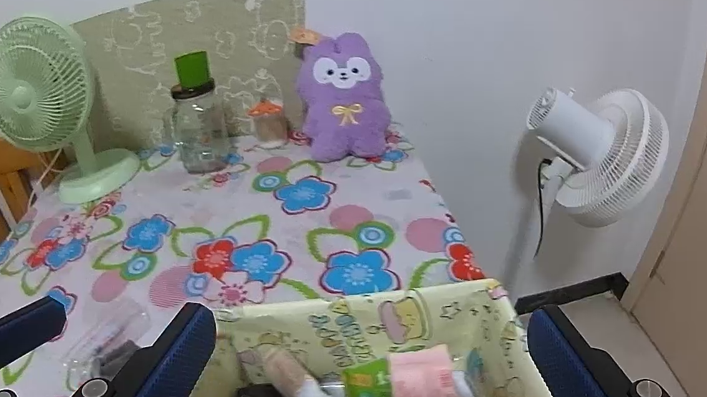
Which side of the white fan, left or right from the camera's view, can a gripper come in from sideways with no risk of bumping the green lid?
=> right
Told to pick the object farther right in the photo, which should the robot choose: the white fan or the green lid?
=> the white fan
If the image is covered over from the bottom upward, is the green lid hidden before the white fan?
=> no
